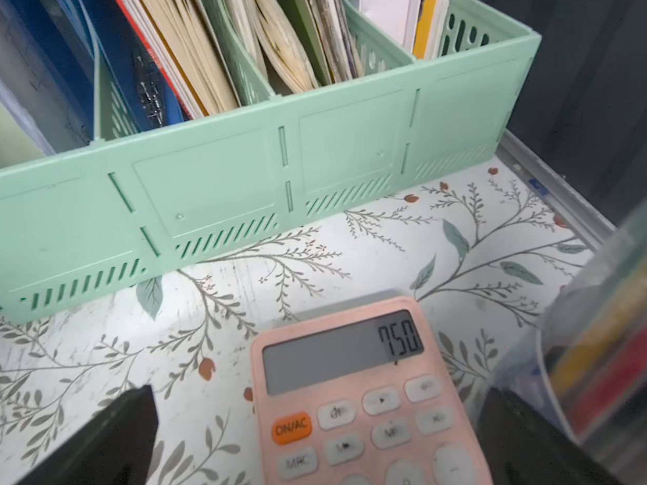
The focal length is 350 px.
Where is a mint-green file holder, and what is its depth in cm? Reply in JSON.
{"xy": [215, 194], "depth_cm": 19.9}
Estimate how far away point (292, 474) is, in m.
0.144
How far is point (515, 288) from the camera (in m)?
0.213
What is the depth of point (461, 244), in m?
0.237
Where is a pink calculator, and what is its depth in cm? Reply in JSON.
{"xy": [356, 432], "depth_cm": 15.5}
